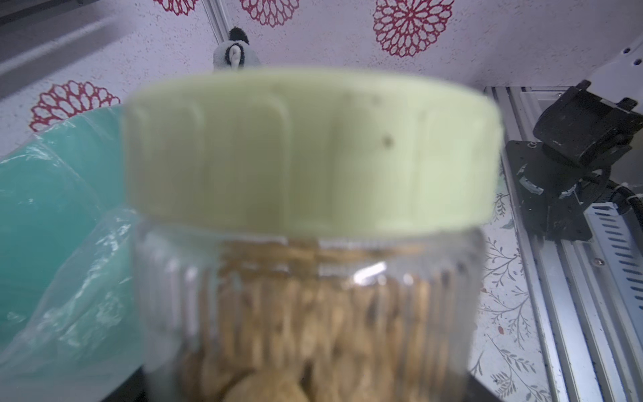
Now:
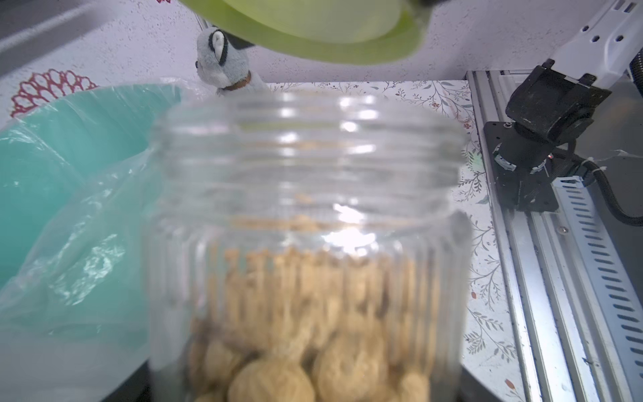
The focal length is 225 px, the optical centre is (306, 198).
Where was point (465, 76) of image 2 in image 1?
[484, 92]
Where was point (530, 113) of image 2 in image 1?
[561, 136]
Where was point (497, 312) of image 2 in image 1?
[527, 351]
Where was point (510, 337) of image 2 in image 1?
[543, 381]
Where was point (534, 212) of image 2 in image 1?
[565, 240]
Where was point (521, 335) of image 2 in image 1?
[556, 379]
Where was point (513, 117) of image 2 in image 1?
[541, 138]
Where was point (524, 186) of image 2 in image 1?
[553, 212]
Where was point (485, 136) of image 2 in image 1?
[508, 156]
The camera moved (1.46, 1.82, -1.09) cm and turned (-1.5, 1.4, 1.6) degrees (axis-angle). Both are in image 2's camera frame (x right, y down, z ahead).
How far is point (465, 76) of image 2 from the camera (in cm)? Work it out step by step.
In image 1: (484, 92)
Lens distortion: small, but non-square pixels can throw off triangulation
Estimated depth ≈ 58.5 cm
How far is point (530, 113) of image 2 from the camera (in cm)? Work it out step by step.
In image 1: (561, 136)
Lens distortion: small
With the camera's turn undone = (561, 136) rotated by (1.5, -1.4, -1.6) degrees = (549, 124)
Parallax in x = 549 - 530 = 19 px
Pixels from centre = 549 - 306 = 243 px
Depth = (focal length * move right - pixels from centre * move ahead) / parallax = (225 * 1.46 - 243 * (-1.09)) / 19 = (328.5 - (-264.87)) / 19 = 593.37 / 19 = 31.2 cm
